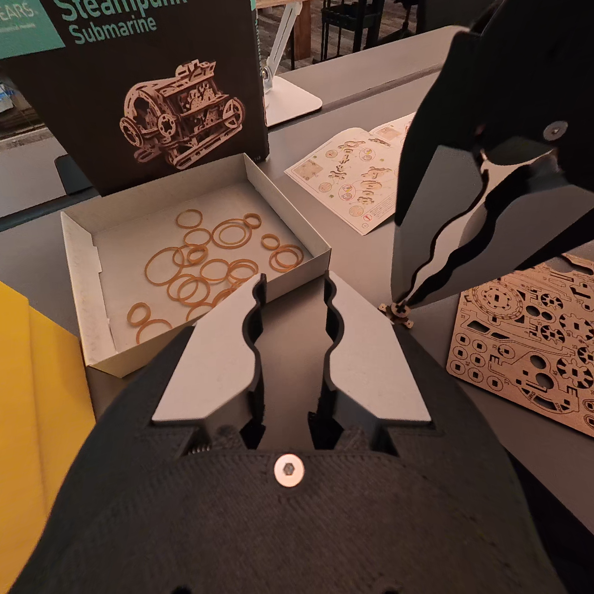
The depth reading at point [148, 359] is 18.3 centimetres.
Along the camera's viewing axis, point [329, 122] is 38.1 centimetres out.
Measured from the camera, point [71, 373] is 16.5 centimetres away.
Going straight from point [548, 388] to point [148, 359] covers 28.8 centimetres.
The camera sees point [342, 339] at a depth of 8.7 centimetres.
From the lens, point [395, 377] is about 7.4 centimetres away.
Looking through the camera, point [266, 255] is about 24.3 centimetres away.
